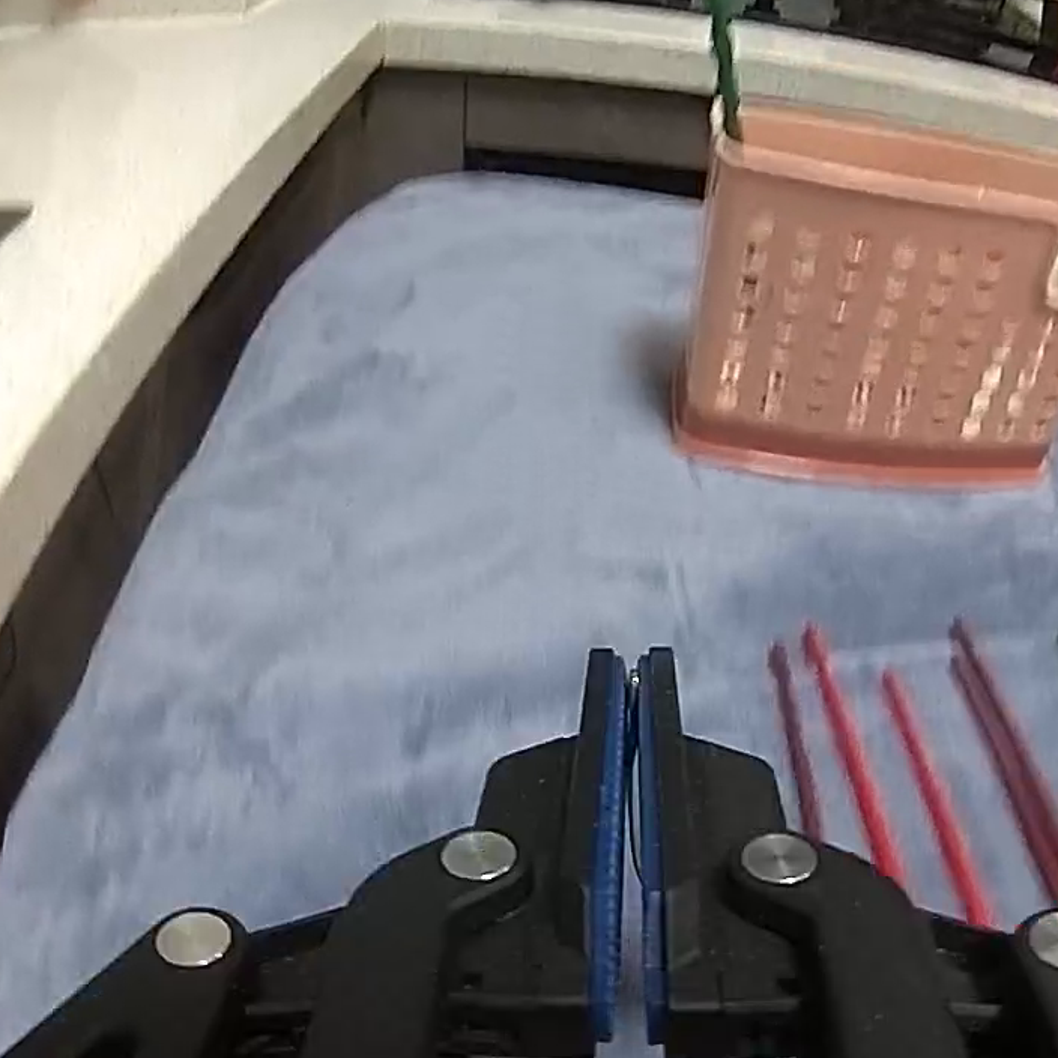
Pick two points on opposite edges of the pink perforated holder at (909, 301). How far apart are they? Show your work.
Physical size ≈ 16.0 cm
Opposite edges: (876, 484), (932, 132)
Apparent size = √((932 − 876)² + (484 − 132)²) = 356 px
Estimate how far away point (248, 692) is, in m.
0.29
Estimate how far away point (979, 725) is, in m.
0.31
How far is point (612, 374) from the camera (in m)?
0.45
